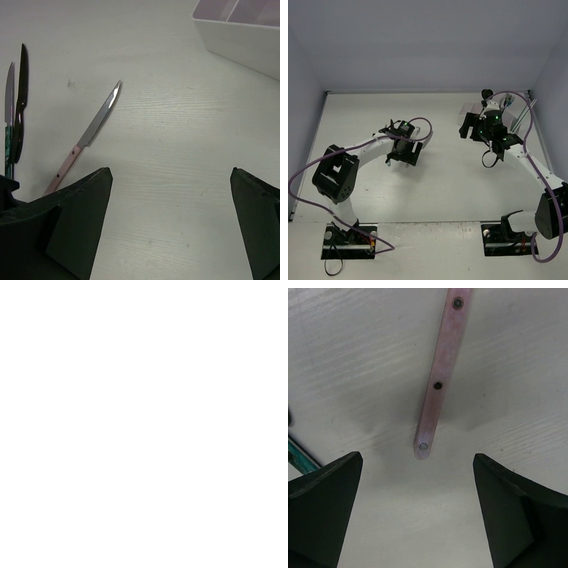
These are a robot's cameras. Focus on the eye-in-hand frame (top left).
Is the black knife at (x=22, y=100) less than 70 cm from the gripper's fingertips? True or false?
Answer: True
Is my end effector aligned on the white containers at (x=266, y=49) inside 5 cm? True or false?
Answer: False
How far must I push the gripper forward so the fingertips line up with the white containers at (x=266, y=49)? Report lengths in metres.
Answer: ~0.127 m
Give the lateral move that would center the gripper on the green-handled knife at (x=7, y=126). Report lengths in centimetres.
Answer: Left: 28.8 cm
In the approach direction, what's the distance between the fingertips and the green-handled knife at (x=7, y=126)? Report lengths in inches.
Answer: ~8.0 in
